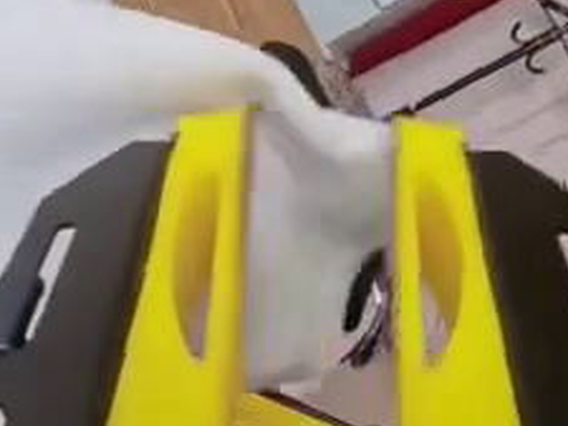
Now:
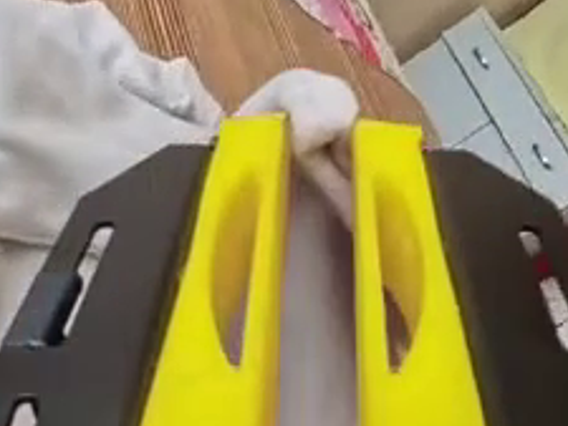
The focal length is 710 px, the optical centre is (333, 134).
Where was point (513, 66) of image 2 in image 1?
out of view
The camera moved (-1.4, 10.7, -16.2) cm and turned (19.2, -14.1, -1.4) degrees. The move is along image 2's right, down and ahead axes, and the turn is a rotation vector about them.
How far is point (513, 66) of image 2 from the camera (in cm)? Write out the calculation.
Same point in image 1: out of view, so can't triangulate
Estimated depth ≈ 289.5 cm
